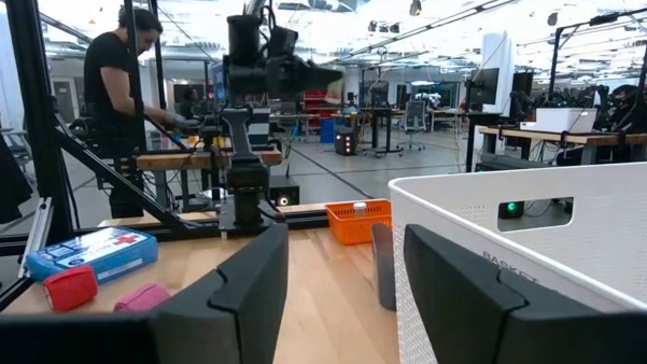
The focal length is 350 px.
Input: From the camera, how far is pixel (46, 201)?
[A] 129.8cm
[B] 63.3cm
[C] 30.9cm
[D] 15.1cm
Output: [B] 63.3cm
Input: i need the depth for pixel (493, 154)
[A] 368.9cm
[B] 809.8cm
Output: [A] 368.9cm
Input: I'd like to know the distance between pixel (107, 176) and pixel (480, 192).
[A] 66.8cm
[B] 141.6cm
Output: [A] 66.8cm
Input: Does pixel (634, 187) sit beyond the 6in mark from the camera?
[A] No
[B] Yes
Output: [B] Yes
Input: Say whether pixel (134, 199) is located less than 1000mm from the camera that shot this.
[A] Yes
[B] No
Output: [A] Yes
